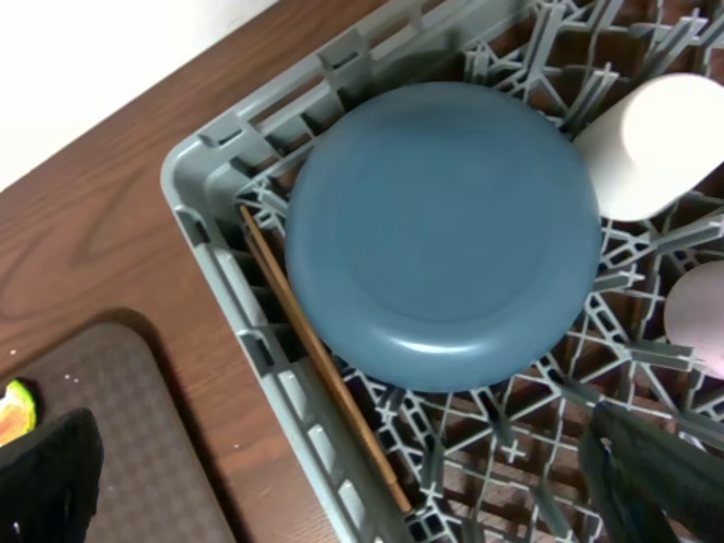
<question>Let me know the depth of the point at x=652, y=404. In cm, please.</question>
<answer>34.1 centimetres</answer>
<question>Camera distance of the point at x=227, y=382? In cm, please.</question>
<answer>40.6 centimetres</answer>
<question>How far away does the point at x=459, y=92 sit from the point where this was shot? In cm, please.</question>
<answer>28.8 centimetres</answer>
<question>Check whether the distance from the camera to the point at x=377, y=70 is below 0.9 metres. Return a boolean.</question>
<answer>True</answer>
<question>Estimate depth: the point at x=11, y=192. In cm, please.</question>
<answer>45.9 centimetres</answer>
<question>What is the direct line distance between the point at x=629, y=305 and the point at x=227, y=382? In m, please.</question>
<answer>0.313 metres</answer>
